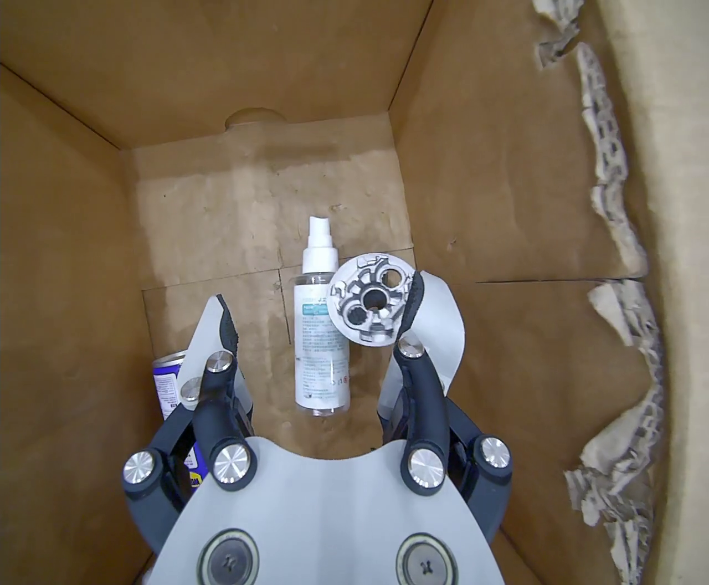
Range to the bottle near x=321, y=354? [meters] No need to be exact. 0.17
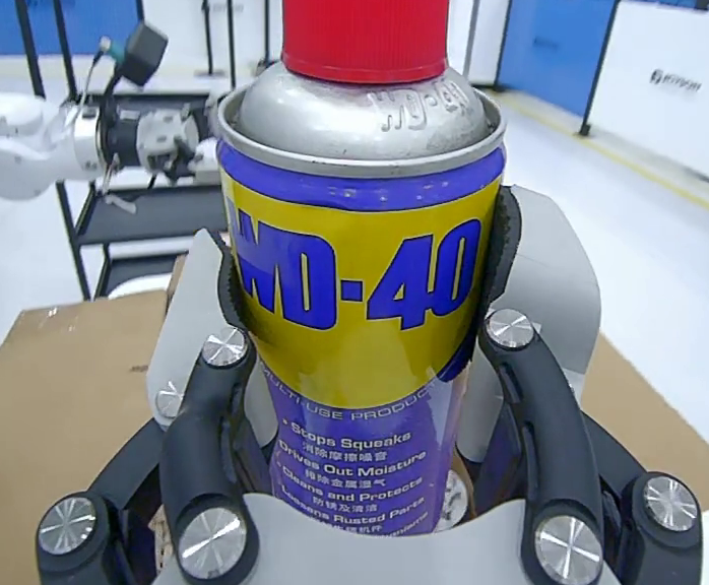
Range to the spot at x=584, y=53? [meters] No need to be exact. 3.35
